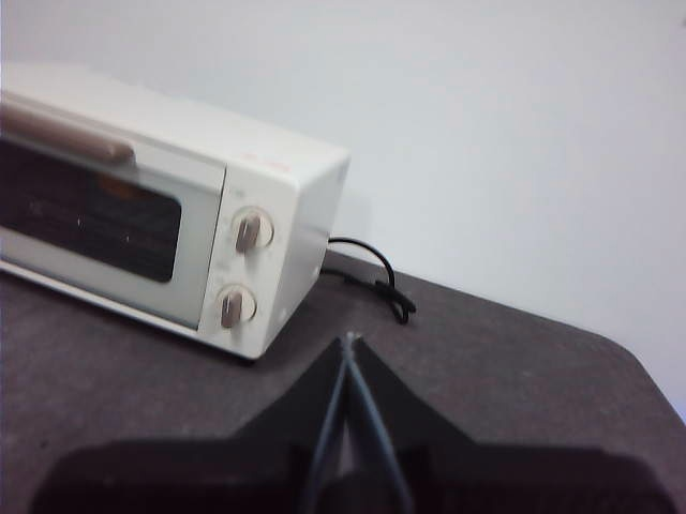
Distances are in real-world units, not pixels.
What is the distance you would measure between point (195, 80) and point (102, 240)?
401 mm

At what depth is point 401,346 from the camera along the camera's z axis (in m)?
0.602

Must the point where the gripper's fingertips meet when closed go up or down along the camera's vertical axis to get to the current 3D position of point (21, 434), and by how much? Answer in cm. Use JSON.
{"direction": "down", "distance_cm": 10.2}

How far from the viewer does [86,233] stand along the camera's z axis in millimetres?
440

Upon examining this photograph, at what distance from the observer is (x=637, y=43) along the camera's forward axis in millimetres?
648

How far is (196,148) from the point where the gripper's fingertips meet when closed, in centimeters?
31.0

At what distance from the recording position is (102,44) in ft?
2.451

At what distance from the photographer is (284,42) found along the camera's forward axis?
70.9 cm

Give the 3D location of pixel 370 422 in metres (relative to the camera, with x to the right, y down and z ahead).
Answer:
(0.004, 0.032, 0.093)

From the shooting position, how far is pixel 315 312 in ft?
2.039

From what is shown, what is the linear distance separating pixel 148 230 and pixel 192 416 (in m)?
0.164

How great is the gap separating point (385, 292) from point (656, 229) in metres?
0.424

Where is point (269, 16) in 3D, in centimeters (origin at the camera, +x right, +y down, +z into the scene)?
(-11.8, -34.4, 69.8)

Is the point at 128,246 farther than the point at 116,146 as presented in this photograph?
Yes

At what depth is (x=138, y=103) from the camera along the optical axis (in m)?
0.486

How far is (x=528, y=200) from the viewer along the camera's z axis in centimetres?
74.5

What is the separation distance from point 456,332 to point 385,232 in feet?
0.695

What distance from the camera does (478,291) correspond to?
0.817 m

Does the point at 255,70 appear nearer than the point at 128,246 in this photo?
No

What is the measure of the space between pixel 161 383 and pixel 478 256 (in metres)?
0.535

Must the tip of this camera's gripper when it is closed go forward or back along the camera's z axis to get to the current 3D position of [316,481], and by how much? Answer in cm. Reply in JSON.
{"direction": "back", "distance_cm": 5.2}

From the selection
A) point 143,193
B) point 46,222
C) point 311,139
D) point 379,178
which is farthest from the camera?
point 379,178

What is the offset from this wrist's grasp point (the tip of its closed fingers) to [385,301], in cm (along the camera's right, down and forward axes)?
(4.9, 4.1, 56.2)

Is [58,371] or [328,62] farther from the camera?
[328,62]

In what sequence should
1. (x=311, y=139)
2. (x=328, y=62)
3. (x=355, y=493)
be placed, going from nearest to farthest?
1. (x=355, y=493)
2. (x=311, y=139)
3. (x=328, y=62)

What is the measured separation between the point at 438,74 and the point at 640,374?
20.89 inches

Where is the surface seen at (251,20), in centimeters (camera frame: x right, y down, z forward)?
(-14.5, -34.0, 70.3)
